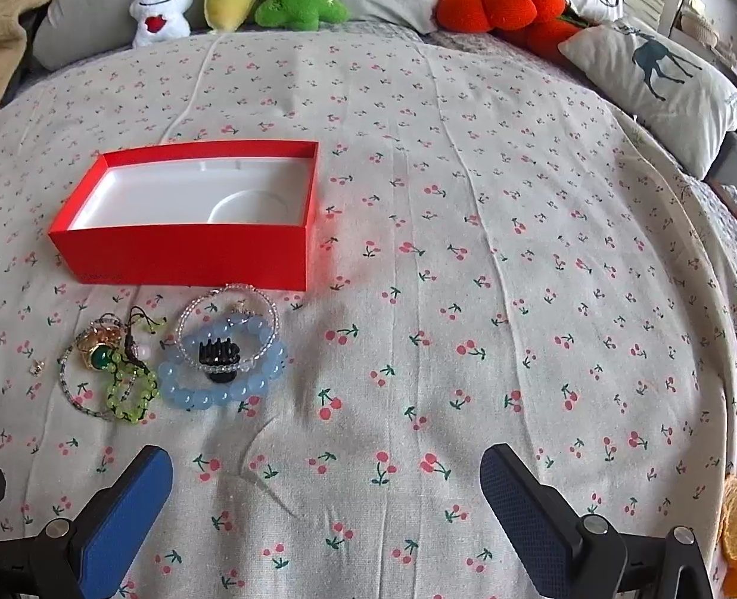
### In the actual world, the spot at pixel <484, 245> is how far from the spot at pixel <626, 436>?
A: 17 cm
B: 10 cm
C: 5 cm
A

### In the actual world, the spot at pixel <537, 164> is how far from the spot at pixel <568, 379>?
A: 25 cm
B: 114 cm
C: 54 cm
A

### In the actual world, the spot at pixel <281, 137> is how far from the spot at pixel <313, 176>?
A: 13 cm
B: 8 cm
A

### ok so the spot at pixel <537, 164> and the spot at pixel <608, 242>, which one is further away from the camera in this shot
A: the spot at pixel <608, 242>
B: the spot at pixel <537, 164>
B

